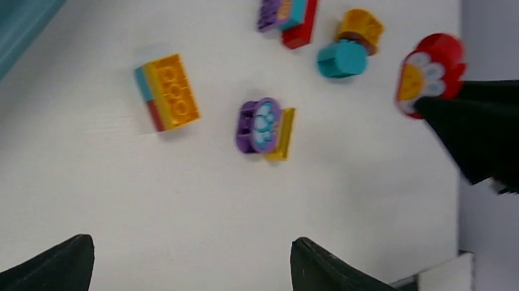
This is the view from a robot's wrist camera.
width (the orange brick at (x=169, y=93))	3.5 centimetres
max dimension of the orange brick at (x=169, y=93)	6.3 centimetres
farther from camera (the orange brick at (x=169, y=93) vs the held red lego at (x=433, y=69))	the orange brick
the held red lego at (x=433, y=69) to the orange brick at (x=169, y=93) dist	21.8 centimetres
